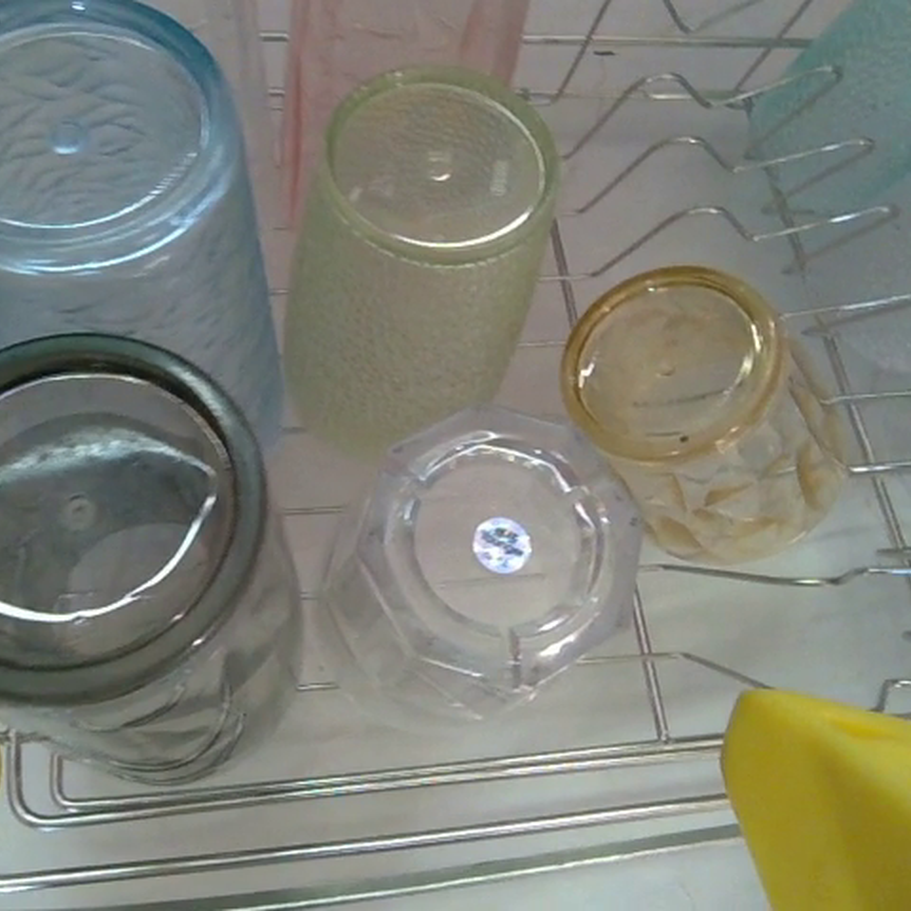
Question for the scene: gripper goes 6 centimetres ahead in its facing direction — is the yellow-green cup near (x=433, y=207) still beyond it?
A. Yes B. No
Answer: A
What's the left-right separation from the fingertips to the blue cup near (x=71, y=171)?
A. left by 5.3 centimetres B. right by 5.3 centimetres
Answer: A
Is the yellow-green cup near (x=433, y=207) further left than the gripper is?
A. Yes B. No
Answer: B
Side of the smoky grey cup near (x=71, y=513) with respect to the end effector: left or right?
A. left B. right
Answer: A
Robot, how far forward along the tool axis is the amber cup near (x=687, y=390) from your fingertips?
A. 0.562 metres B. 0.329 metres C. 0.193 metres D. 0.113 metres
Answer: D
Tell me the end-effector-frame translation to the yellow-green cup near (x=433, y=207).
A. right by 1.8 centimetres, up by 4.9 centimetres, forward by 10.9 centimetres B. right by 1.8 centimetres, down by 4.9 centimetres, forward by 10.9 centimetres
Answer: A
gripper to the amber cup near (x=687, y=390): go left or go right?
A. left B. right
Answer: B
